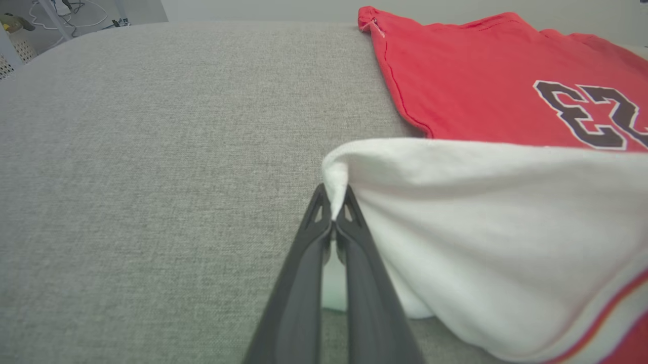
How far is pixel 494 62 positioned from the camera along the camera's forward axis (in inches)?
9.28

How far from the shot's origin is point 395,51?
22.7 centimetres

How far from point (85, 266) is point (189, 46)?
0.721 ft

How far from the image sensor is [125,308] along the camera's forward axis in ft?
0.329

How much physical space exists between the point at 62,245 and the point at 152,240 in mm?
46

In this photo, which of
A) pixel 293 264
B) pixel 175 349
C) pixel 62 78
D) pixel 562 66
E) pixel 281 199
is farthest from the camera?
pixel 562 66

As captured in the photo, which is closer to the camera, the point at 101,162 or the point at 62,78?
the point at 101,162

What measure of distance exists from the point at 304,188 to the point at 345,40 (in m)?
0.194

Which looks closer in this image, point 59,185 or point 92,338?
point 92,338

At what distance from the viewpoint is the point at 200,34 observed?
0.877 feet

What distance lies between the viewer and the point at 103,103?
0.182m

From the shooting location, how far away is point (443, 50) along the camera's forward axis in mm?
246

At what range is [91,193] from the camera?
0.132m

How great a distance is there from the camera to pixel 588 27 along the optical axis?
52.3 cm

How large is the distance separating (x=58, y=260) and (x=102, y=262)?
0.076ft

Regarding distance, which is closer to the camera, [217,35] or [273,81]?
[273,81]

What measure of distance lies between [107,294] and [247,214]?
0.068 meters

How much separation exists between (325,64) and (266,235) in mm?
164

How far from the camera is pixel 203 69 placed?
0.212 metres

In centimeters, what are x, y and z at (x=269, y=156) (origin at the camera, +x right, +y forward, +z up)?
(-3.3, 14.9, 1.0)

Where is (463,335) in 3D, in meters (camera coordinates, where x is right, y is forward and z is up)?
(0.054, 0.092, -0.063)

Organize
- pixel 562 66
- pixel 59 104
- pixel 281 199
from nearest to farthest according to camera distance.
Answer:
pixel 281 199
pixel 59 104
pixel 562 66

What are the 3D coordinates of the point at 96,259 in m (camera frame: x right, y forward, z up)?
(-0.107, 0.111, -0.041)
